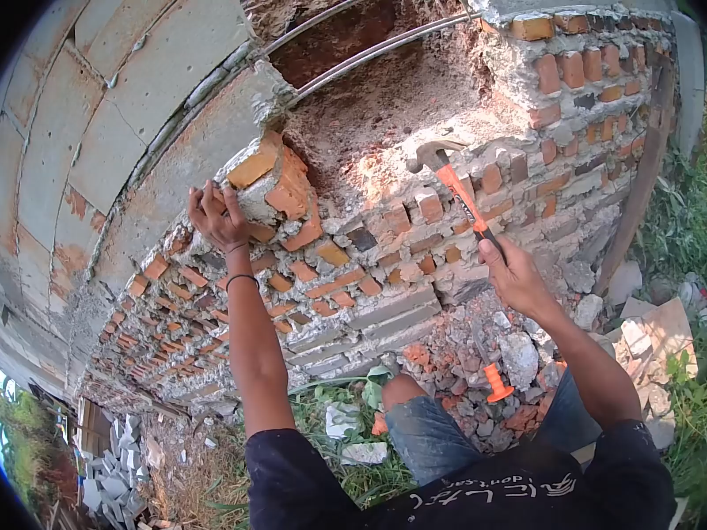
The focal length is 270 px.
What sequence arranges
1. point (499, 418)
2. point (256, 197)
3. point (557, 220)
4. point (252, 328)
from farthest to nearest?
point (499, 418), point (557, 220), point (256, 197), point (252, 328)

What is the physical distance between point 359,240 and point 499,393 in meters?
0.52

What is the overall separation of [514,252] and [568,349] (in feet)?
0.50

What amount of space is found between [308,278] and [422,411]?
0.40 meters

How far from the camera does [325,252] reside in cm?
57.1

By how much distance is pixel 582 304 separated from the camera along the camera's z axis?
55.3 centimetres

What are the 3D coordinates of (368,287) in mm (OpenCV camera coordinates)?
(36, 56, 678)

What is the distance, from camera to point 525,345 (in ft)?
1.82

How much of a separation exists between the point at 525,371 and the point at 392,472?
1.852ft

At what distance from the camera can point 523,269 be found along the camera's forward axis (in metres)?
0.28

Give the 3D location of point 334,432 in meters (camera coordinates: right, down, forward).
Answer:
(-0.081, 0.615, 0.865)

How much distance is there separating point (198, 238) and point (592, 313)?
38.41 inches

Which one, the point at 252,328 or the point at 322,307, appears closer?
the point at 252,328

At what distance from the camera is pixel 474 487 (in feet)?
0.72

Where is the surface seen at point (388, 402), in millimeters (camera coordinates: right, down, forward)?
(79, 328, 583)

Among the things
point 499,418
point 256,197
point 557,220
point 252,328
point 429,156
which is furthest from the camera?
point 499,418

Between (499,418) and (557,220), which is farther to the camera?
(499,418)

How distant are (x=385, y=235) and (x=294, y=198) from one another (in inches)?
8.07

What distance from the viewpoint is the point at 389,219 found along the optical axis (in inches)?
20.76

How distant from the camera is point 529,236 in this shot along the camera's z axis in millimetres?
609

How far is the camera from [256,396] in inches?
11.03

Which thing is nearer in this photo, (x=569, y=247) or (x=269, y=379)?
(x=269, y=379)

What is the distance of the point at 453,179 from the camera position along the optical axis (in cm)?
30.8
